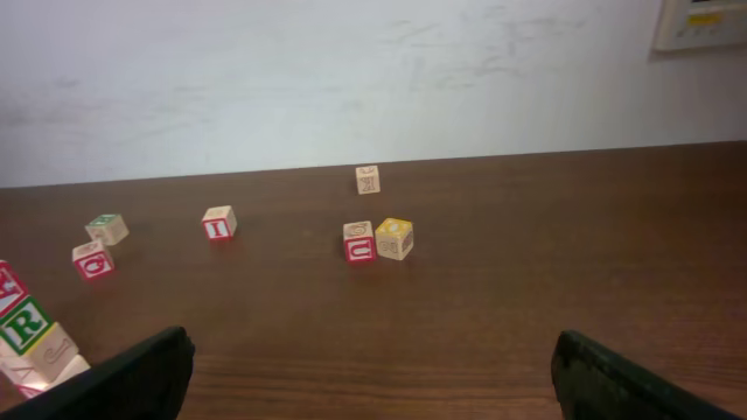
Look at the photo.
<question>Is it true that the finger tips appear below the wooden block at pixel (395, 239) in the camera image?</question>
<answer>yes</answer>
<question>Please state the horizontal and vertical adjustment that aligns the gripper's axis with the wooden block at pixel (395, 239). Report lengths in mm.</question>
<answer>right by 24 millimetres, then down by 119 millimetres</answer>
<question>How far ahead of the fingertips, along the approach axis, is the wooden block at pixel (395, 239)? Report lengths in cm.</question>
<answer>26.8 centimetres</answer>
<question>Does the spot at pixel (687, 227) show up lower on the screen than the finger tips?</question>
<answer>no</answer>
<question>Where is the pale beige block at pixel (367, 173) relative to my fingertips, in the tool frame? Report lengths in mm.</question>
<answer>left by 7 millimetres, then down by 103 millimetres, then forward by 429 millimetres</answer>
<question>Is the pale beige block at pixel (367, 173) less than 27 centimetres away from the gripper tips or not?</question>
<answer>no</answer>
